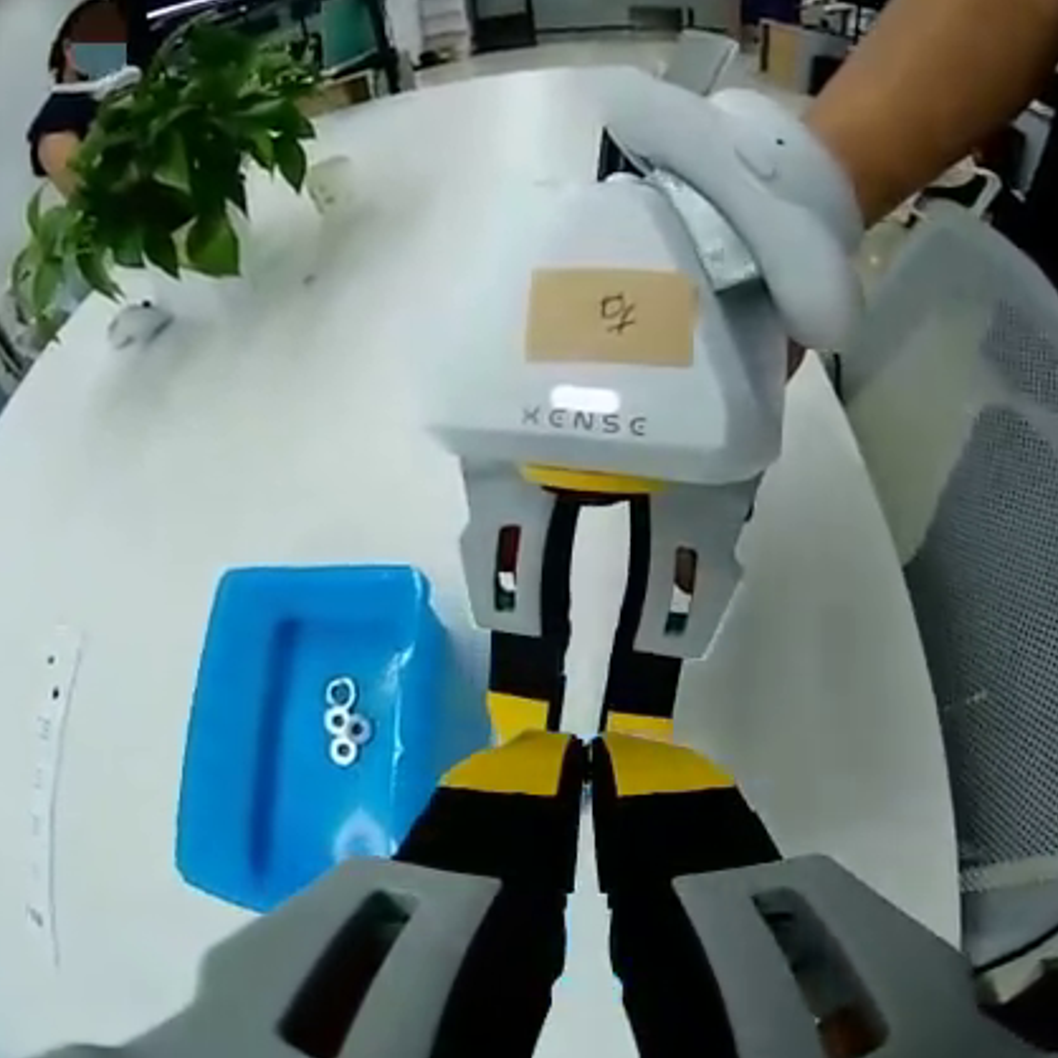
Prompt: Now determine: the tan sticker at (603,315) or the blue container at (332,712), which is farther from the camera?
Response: the blue container

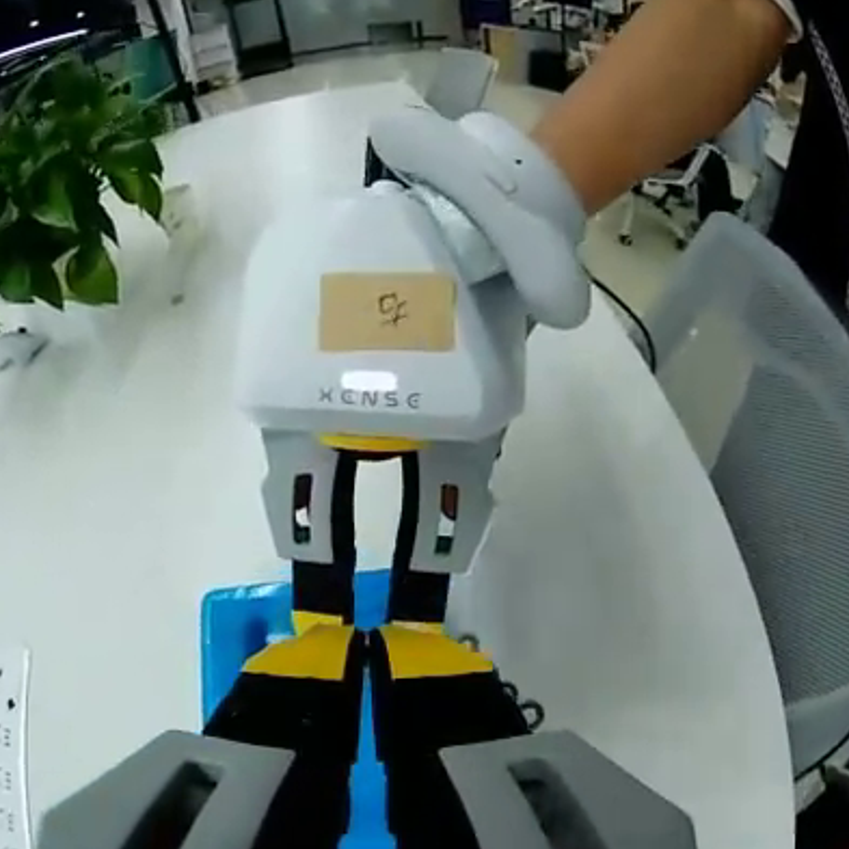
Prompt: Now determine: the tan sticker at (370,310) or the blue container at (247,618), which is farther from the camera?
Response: the blue container

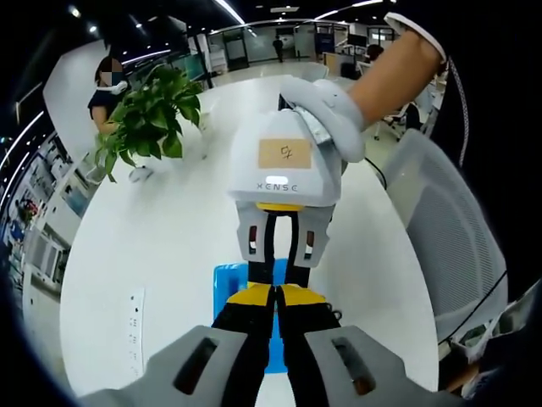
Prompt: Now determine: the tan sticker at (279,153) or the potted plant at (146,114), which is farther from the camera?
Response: the potted plant

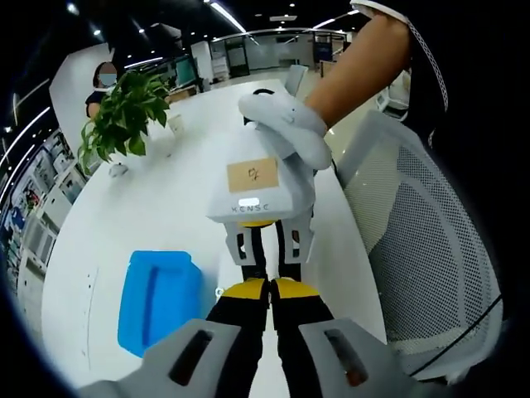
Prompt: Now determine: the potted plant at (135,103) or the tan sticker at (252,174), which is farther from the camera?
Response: the potted plant

